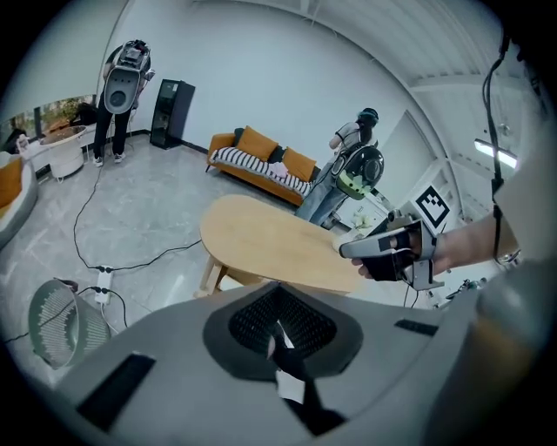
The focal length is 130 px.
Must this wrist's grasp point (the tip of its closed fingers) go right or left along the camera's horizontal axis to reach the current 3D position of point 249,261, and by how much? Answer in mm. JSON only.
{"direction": "left", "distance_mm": 115}

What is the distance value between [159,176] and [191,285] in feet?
4.124

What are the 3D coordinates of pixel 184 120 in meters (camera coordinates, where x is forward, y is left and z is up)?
(1.571, 1.511, 1.643)

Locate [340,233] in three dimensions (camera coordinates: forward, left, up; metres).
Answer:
(2.122, -1.081, -0.205)

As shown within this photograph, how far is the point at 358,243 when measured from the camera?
16.3 cm

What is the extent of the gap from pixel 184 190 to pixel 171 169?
47.6 centimetres

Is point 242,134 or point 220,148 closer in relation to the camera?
point 220,148

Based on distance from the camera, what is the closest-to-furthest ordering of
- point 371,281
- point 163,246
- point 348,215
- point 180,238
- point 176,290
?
point 176,290 < point 163,246 < point 180,238 < point 371,281 < point 348,215

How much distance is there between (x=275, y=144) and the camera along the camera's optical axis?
1.729 meters

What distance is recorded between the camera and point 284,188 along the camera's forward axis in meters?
1.597

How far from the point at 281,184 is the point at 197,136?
170.9cm

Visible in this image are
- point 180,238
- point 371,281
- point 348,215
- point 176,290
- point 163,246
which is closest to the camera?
point 176,290

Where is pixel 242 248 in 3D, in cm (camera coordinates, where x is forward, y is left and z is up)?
(51.1, 14.0, -11.1)

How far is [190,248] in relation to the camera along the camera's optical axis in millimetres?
812

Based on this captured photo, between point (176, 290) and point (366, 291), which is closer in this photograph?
point (176, 290)

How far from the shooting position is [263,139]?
166.9cm

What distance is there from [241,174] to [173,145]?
4.798 feet

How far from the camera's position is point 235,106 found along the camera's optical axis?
4.951ft

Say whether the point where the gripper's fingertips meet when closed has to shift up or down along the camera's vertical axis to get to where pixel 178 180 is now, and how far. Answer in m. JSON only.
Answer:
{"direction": "up", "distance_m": 0.499}

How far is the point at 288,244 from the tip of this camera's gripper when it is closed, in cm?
55.3

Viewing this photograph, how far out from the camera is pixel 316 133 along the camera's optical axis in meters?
1.705

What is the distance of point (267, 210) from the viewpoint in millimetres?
791

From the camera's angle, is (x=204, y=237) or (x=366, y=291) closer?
(x=204, y=237)

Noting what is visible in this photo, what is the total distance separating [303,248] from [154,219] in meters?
1.098

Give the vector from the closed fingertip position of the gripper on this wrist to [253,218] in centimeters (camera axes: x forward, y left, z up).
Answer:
(56.9, 13.2, 6.8)

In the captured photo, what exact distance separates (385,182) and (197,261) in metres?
3.269

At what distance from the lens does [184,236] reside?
2.781 feet
